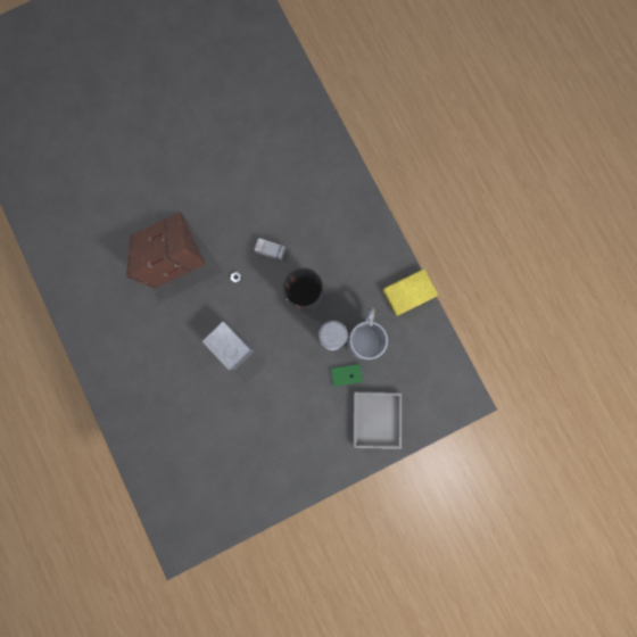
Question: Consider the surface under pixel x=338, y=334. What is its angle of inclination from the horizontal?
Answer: 1°.

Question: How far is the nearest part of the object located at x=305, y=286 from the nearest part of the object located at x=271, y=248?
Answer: 6.1 centimetres.

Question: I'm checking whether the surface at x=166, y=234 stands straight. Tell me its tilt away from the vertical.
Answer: 45°.

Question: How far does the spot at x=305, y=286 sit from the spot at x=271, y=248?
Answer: 11.0 centimetres.

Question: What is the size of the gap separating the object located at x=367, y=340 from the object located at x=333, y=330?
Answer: 0.7 centimetres.

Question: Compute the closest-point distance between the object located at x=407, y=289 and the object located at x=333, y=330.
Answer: 11.8 centimetres.

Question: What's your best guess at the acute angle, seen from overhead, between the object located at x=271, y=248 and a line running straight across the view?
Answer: 18°.

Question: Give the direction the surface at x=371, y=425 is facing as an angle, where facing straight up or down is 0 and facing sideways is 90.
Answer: 0°.

